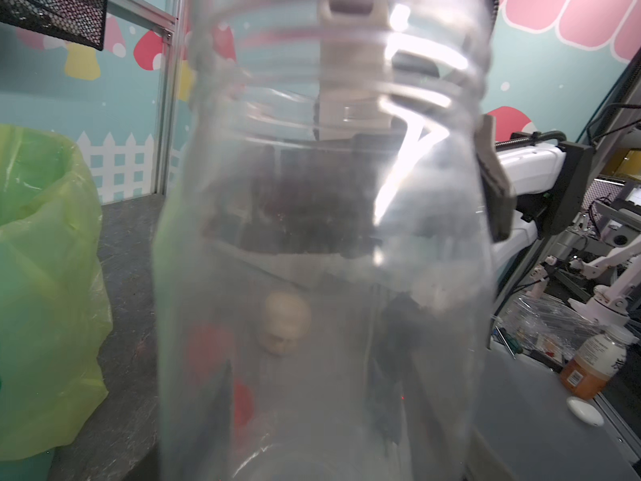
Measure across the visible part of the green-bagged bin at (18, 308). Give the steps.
Actual span ≈ 23.2 cm
Edges: (19, 127), (19, 459)
Span in pixels = 459 - 127 = 332 px
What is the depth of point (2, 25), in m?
0.437
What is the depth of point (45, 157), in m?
0.229
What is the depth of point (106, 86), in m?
0.618
